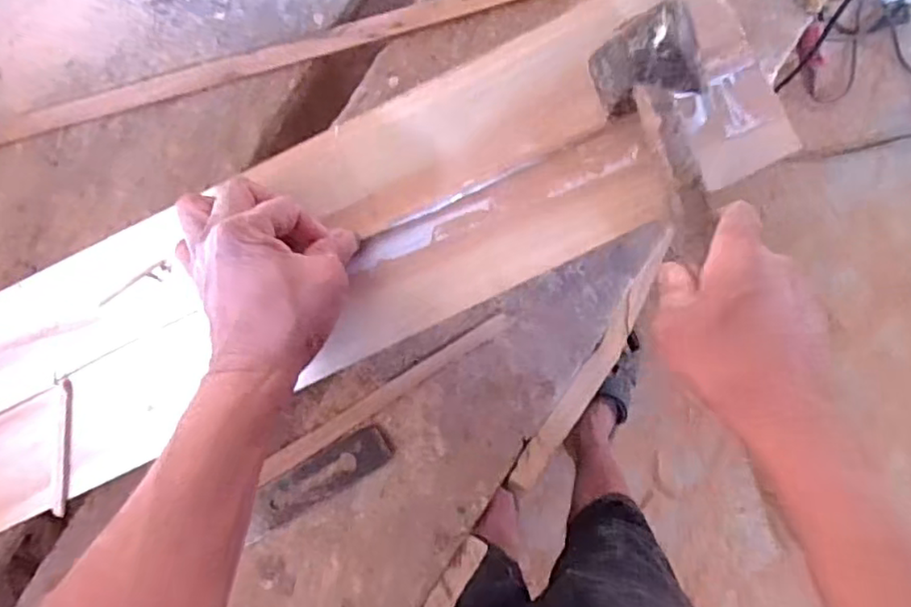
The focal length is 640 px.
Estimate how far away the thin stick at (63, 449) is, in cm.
45.0
